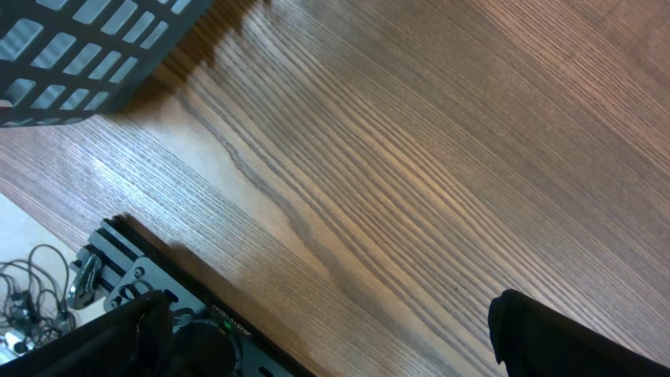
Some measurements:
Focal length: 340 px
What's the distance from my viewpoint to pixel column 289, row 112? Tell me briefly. About 310 mm.
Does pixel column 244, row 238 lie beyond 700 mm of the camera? No
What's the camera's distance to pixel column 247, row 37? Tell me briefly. Maybe 307 mm.
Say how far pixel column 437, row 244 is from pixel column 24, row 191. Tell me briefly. Best guess: 404 mm.
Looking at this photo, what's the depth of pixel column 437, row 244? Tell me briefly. It's about 315 mm away.
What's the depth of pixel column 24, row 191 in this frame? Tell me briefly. About 332 mm from the camera.
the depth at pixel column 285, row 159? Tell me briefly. About 315 mm from the camera.
